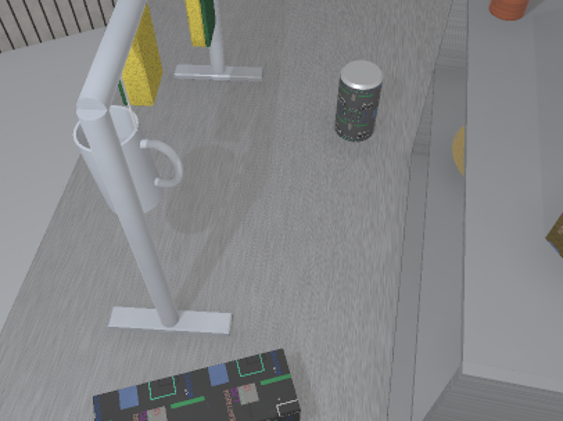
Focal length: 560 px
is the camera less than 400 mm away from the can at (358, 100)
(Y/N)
N
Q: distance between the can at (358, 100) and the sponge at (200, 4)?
271 mm
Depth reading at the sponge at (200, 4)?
751 mm
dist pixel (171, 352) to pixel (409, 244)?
363 mm
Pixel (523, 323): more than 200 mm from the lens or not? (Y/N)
Y
